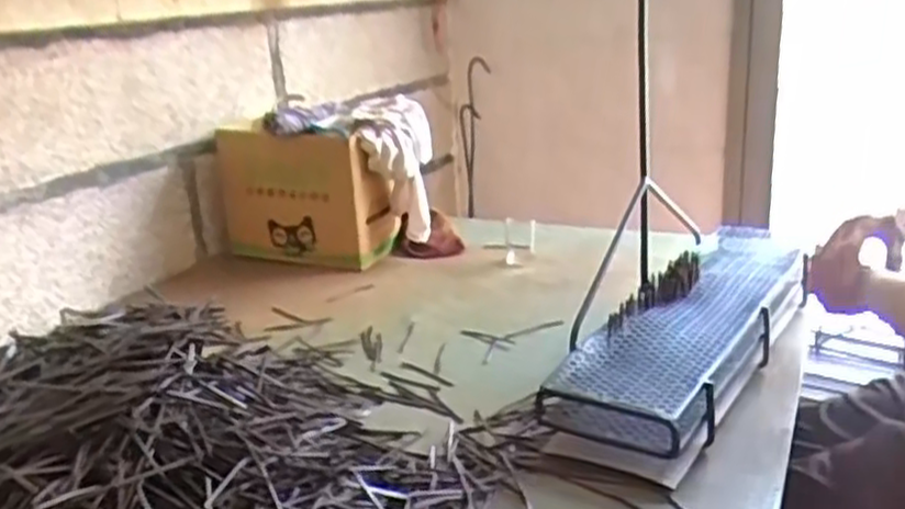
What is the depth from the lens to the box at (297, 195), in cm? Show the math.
Edge pixels: (224, 220), (402, 220)
Real size parallel to the image plane ≈ 32.2 cm
Size in the image = 402 − 224 = 178 px
Focal length ≈ 840 px
Depth = focal length × real size ÷ size in the image = 840 × 32.2 ÷ 178 = 152.0 cm
